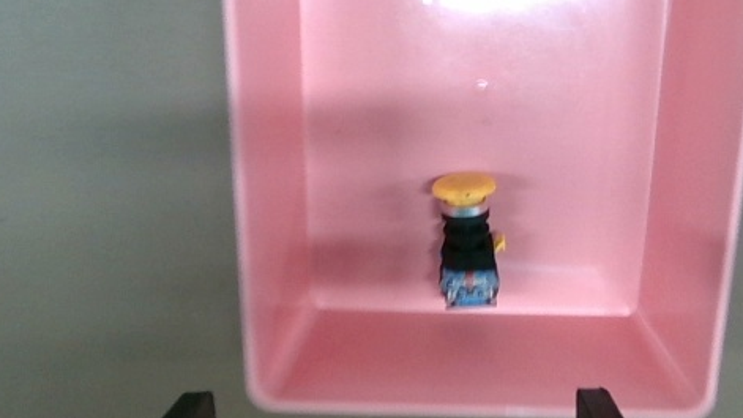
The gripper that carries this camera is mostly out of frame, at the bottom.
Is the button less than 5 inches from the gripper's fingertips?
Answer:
no
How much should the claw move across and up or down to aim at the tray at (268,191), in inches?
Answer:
I'd say 3.1 inches to the left and 1.3 inches up.
